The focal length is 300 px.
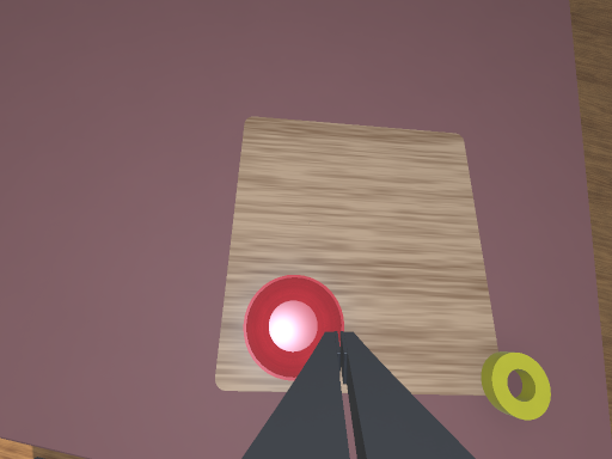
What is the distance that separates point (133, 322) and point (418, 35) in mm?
605

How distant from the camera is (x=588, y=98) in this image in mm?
1582

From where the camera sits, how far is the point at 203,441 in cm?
30.4

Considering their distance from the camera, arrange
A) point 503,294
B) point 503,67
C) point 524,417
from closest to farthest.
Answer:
point 524,417 → point 503,294 → point 503,67

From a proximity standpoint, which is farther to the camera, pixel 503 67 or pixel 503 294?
pixel 503 67

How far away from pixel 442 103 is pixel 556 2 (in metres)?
0.367

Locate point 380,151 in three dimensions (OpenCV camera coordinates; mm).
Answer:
(106, -112, 433)

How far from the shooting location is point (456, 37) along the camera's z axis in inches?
20.59

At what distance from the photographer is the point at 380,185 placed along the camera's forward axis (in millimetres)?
415

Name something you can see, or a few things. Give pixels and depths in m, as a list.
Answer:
- bowl (289,323): 0.343 m

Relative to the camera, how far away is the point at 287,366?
0.317 meters

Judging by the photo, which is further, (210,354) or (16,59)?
(16,59)

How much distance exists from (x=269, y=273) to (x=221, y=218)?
0.093 meters

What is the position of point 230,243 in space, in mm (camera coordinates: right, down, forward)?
(-93, 17, 372)

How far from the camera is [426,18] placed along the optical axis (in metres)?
0.532

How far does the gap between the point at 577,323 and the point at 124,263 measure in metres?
0.554

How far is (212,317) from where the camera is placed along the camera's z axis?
1.125 feet

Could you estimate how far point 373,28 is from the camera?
0.513 meters
